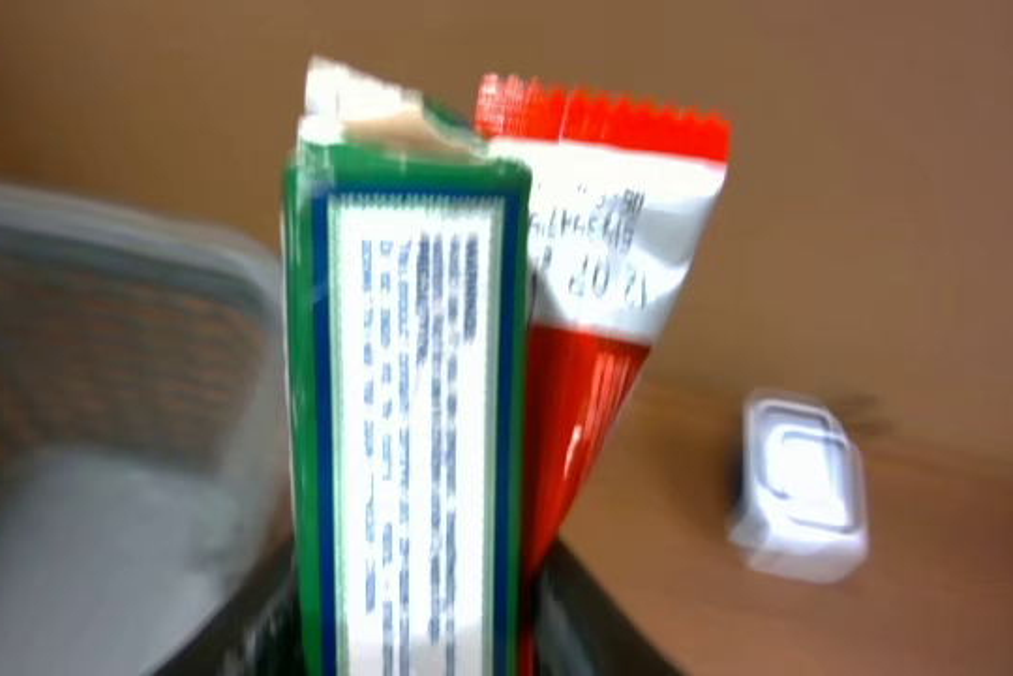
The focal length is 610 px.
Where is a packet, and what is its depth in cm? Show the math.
Location: (406, 207)
Endpoints: (288, 366), (522, 373)
Span in the image = sqrt((522 - 288)^2 + (373 - 366)^2) = 234 px
Actual span ≈ 2.6 cm
Depth = focal length * actual span / span in the image = 610 * 2.6 / 234 = 6.8 cm
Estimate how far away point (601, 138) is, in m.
0.076
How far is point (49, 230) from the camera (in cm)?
33.7
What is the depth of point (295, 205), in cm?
6.2
